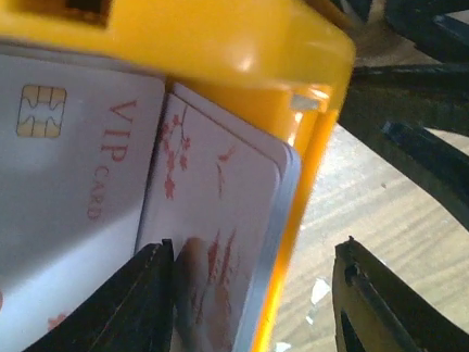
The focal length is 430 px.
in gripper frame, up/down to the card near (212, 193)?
Nudge it 23 millimeters up.
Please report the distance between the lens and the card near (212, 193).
The card near (212, 193) sits about 83 millimeters away.
